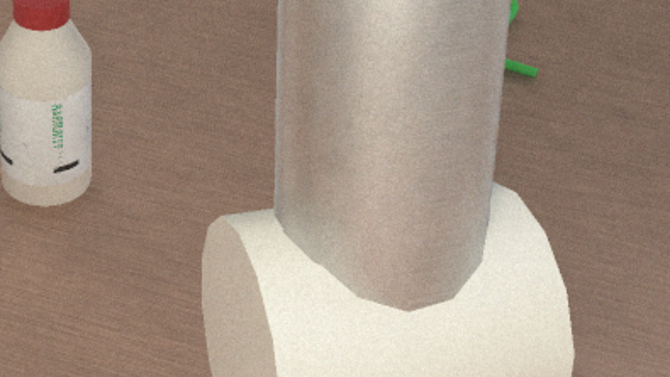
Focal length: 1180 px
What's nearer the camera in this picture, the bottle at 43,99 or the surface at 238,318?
surface at 238,318
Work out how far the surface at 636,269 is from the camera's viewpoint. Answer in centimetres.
68.4
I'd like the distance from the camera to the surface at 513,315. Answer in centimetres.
41.8
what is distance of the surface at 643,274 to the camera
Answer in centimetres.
68.2
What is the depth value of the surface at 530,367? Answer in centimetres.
42.1
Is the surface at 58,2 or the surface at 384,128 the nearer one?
surface at 384,128
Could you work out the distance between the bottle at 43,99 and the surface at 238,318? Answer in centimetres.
23.8
